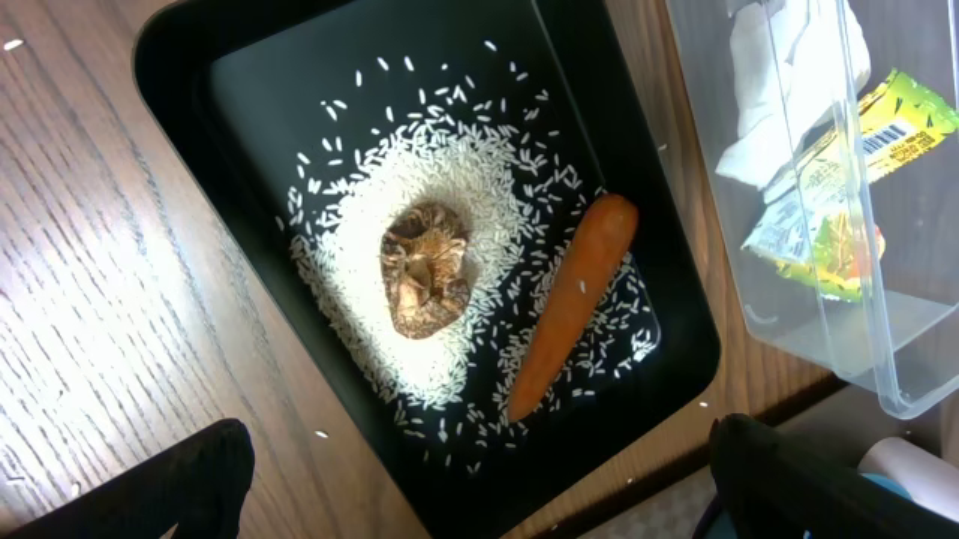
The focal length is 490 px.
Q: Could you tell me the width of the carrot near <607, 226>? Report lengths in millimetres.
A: About 24 millimetres across.
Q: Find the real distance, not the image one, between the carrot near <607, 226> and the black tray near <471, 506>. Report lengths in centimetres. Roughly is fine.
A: Looks like 17 centimetres.
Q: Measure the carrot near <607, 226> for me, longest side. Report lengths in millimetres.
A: That's around 134 millimetres.
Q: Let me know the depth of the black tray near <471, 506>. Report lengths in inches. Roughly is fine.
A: The black tray near <471, 506> sits about 11 inches away.
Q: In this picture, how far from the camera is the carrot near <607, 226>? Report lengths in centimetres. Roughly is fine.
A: 25 centimetres from the camera.
